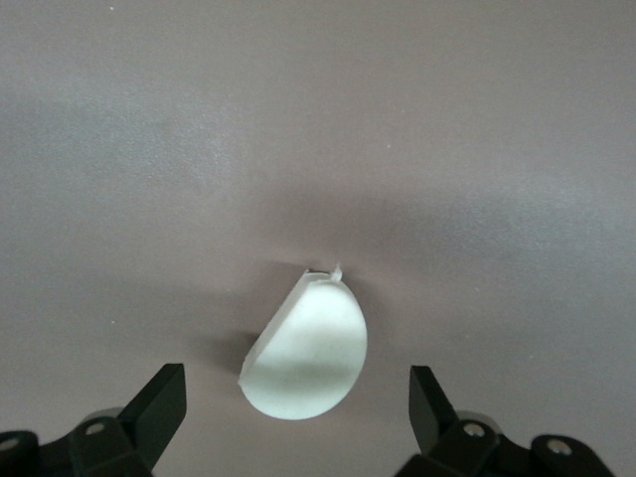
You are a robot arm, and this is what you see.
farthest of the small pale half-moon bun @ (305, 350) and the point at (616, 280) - The point at (616, 280)
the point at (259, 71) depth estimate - 6.8 inches
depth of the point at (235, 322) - 7.5 inches
